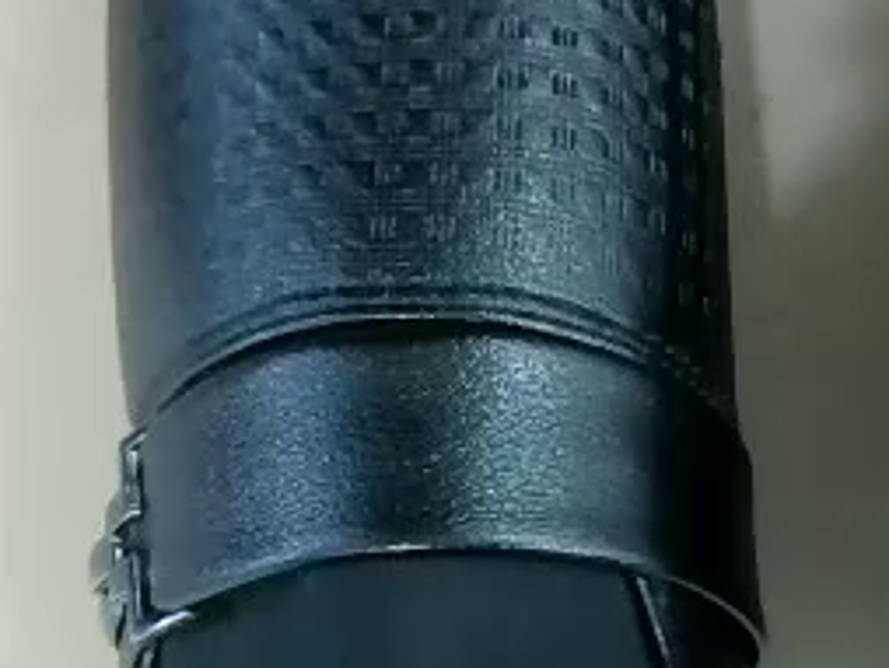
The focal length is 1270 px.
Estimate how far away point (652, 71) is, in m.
0.137
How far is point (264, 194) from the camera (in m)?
0.126
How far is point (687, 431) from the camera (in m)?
0.130
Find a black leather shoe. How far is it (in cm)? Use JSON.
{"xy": [428, 550], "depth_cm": 11.5}
